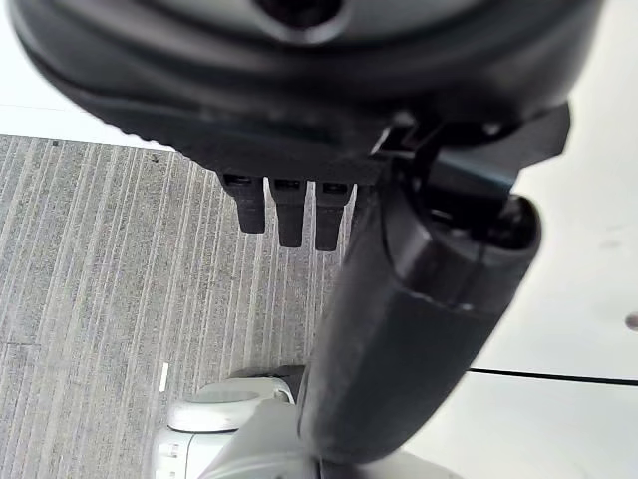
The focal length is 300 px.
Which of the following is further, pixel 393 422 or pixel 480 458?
pixel 480 458

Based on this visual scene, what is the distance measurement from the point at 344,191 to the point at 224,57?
6.3cm

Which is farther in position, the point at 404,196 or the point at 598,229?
the point at 598,229

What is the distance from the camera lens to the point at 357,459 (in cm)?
8.7

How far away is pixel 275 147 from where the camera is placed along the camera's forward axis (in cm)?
6.1

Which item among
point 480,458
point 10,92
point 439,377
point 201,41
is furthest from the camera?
point 10,92

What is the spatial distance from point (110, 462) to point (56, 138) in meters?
0.669

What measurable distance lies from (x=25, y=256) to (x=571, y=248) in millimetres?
859

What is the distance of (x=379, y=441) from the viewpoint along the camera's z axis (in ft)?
0.261

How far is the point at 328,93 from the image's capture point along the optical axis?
0.047 metres

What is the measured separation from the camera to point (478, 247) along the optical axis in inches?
1.98

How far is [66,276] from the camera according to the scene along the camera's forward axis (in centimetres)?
59.6

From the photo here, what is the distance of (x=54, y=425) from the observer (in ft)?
1.742

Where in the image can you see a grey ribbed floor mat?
(90, 290)

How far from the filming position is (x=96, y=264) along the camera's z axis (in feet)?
1.999

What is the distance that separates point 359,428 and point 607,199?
0.625 ft

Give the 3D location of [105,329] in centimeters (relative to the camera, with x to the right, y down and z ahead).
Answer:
(-43.7, 15.2, 58.1)

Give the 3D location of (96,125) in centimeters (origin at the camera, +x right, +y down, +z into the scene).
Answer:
(-48.8, -25.8, 62.5)
